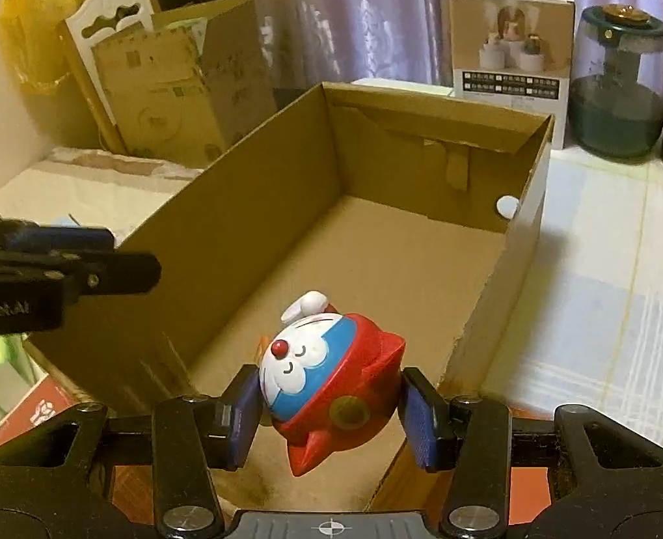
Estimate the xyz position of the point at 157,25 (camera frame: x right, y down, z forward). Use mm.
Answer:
(-527, -737, 1283)

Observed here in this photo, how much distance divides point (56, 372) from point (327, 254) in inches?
10.83

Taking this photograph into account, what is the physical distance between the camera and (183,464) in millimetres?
72

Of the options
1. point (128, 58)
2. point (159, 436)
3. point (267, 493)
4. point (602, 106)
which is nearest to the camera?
point (159, 436)

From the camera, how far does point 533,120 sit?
1.105 ft

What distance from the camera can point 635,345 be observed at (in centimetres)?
32.3

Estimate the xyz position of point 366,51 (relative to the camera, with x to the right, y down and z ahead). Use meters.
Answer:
(0.124, -0.764, 1.591)

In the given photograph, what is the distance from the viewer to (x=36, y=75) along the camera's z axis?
1.22m

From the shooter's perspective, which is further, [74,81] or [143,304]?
[74,81]

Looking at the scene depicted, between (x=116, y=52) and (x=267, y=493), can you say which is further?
(x=116, y=52)

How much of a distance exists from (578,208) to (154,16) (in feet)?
4.56

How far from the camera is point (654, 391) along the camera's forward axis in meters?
0.29

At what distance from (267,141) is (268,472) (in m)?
0.25

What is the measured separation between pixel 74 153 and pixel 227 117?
2.042 ft

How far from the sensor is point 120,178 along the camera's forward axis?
1215 millimetres

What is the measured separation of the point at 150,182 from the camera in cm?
116.5

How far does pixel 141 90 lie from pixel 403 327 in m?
1.08

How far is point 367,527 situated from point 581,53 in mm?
537

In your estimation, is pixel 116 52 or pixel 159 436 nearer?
pixel 159 436

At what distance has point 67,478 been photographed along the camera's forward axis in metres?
0.06

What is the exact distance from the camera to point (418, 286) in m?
0.41

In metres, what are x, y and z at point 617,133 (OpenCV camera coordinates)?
(0.321, -0.150, 0.464)

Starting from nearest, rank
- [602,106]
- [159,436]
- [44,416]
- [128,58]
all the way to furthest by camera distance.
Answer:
[159,436]
[44,416]
[602,106]
[128,58]
